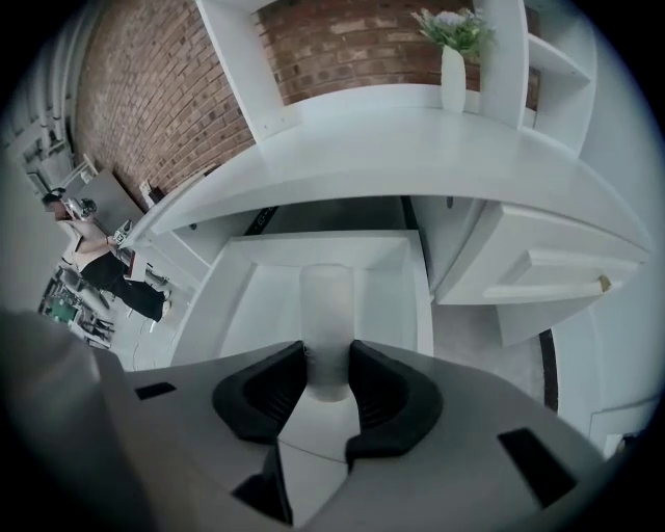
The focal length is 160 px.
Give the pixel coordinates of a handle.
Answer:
(605, 283)

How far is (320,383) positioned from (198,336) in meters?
0.235

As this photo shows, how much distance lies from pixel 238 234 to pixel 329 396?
33.5 centimetres

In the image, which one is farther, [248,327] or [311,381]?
[248,327]

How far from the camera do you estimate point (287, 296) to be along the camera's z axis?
25.5 centimetres

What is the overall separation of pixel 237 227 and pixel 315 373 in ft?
1.064

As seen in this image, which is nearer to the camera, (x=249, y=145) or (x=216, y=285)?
(x=216, y=285)

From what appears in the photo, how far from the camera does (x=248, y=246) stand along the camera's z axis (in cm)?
26.3

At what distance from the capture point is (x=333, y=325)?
0.095 metres

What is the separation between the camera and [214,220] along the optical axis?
0.846ft

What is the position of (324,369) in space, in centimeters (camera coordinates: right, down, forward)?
(-0.4, 7.5, 9.6)

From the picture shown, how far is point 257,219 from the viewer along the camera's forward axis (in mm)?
368

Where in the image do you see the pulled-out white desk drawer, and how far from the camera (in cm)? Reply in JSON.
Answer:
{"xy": [249, 301], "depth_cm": 26.9}

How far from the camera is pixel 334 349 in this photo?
3.76 inches

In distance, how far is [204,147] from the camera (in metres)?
0.622

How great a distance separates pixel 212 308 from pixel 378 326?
269 mm

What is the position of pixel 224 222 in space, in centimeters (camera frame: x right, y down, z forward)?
(-21.3, -7.8, 28.0)

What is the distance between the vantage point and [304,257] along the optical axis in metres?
0.250

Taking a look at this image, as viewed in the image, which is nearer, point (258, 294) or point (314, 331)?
point (314, 331)
